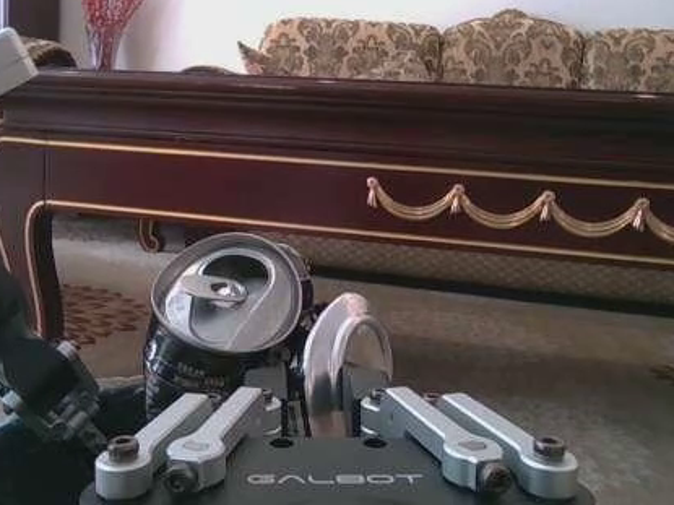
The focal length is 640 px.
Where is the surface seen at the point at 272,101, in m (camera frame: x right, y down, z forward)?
(-0.086, -0.199, 0.830)

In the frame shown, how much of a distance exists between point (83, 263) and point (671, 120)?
1.693 metres

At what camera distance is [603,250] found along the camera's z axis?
0.820m

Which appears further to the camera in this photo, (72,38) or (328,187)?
(72,38)

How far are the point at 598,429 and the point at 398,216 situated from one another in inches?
20.46

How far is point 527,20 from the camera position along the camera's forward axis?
2.518 metres

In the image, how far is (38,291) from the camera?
0.971 m

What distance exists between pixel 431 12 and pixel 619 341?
1.741 m

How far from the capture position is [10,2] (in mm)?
2690

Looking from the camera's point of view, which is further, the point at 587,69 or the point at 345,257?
the point at 587,69

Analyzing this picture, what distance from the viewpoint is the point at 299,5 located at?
2869 millimetres

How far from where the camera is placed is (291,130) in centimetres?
85.1

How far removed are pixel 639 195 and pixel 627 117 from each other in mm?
98

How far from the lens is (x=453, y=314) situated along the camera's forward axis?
5.780ft

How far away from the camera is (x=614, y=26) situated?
2.674 m

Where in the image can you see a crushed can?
(226, 310)

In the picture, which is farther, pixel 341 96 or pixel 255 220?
pixel 255 220

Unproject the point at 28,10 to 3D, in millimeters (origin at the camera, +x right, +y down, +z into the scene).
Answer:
(-1435, -1129, 2807)
